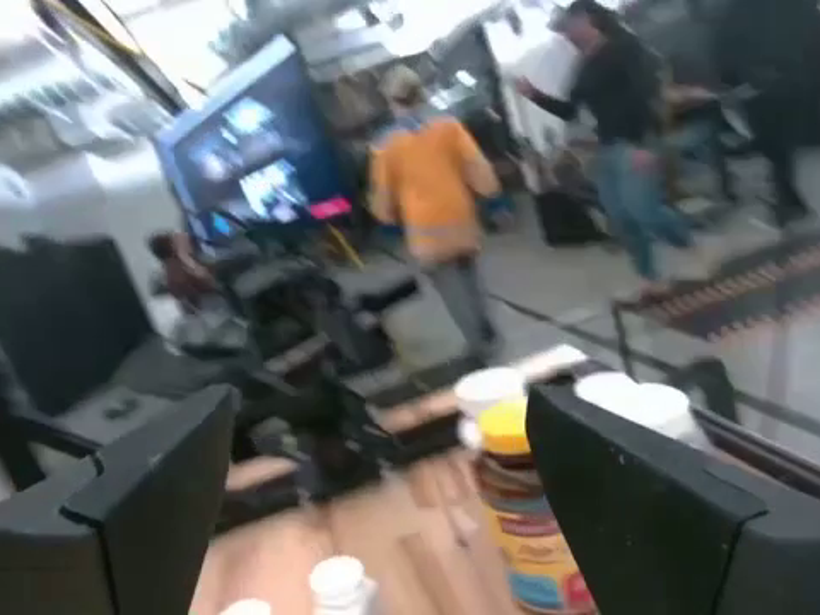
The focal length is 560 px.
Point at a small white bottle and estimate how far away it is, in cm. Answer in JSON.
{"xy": [344, 590], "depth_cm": 40.6}
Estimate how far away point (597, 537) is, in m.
0.084
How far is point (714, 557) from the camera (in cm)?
6.1
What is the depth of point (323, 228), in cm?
112.7
